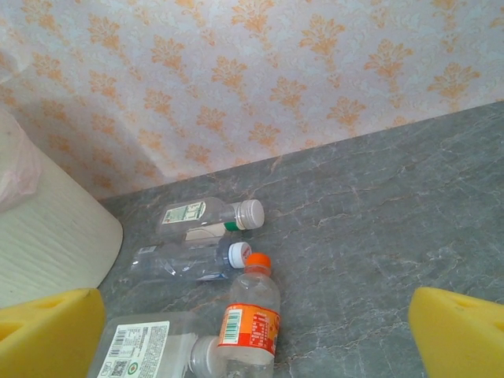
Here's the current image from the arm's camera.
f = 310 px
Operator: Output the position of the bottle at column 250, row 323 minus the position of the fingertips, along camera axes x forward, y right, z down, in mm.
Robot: (206, -5, 98)
